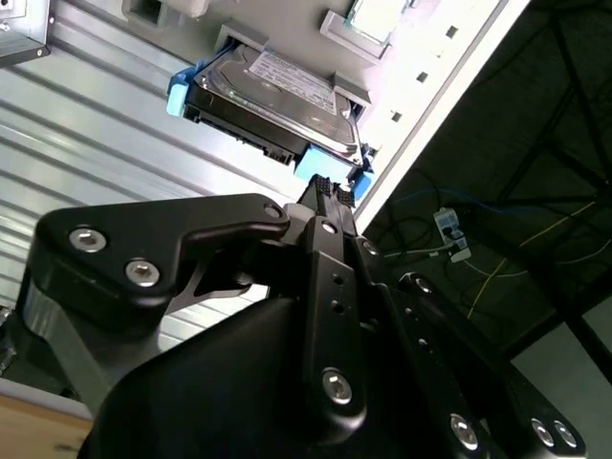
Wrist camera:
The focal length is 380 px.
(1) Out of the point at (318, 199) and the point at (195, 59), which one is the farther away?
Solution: the point at (195, 59)
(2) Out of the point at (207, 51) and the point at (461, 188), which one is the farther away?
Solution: the point at (461, 188)
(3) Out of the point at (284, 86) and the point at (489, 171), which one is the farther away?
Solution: the point at (489, 171)
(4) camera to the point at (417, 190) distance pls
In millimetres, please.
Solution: roughly 1292 millimeters
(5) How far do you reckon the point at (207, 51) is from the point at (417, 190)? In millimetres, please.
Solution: roughly 1079 millimeters
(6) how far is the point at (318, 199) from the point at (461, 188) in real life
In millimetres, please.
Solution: roughly 1252 millimeters
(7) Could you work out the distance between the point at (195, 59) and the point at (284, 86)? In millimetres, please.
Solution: roughly 131 millimeters
